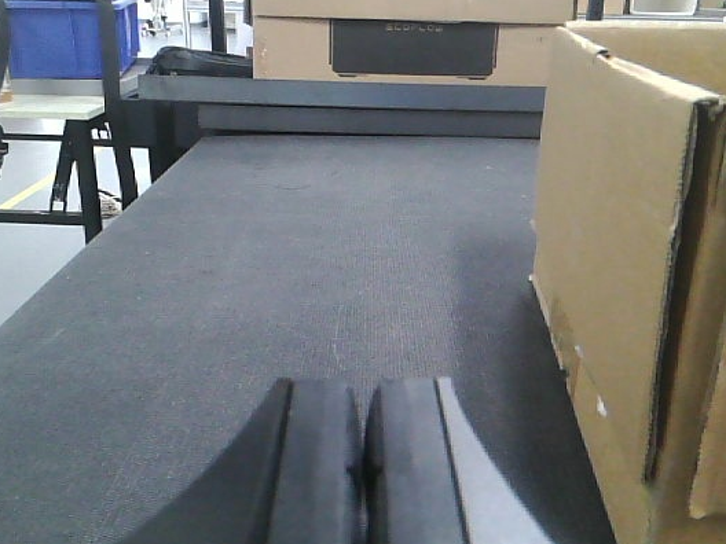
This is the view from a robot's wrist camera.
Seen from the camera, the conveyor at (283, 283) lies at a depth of 0.54 m.
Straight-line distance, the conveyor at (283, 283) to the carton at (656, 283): 0.33 m.
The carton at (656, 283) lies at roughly 0.25 m from the camera.
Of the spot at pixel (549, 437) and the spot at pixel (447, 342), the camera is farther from the spot at pixel (447, 342).
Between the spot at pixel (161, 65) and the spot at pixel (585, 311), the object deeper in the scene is the spot at pixel (161, 65).
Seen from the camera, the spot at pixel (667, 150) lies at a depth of 0.23 m.
